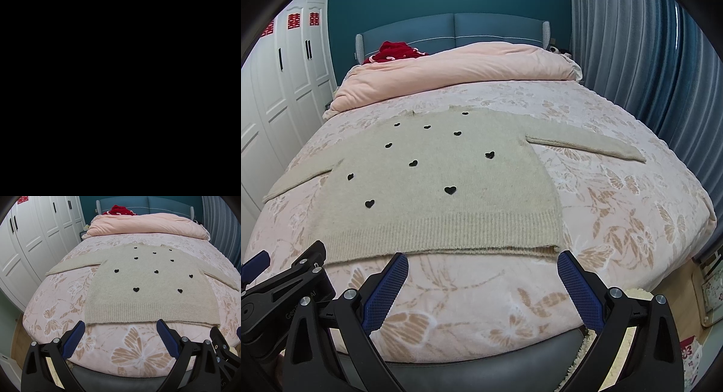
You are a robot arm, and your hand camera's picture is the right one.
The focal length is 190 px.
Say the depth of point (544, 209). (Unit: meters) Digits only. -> 0.281
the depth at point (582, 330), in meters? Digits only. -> 0.181
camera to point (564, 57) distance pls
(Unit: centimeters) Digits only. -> 111.8
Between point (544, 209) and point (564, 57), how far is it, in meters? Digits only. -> 1.615
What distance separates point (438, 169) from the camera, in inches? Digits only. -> 13.9
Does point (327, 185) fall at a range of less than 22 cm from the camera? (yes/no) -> No
